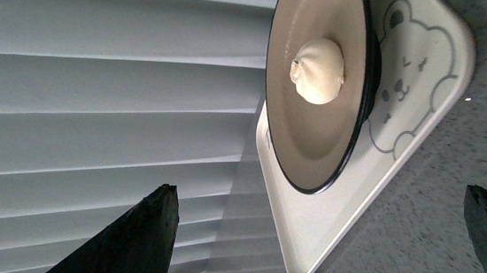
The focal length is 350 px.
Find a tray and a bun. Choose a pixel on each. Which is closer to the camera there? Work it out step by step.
Tray: pixel (297, 245), depth: about 45.3 cm
Bun: pixel (319, 71), depth: about 30.4 cm
Comparison: 30.4 < 45.3
Closer to the camera: bun
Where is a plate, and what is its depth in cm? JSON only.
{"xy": [300, 138], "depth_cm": 37.3}
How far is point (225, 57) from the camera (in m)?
0.563
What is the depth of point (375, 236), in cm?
29.8
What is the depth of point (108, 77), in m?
0.554
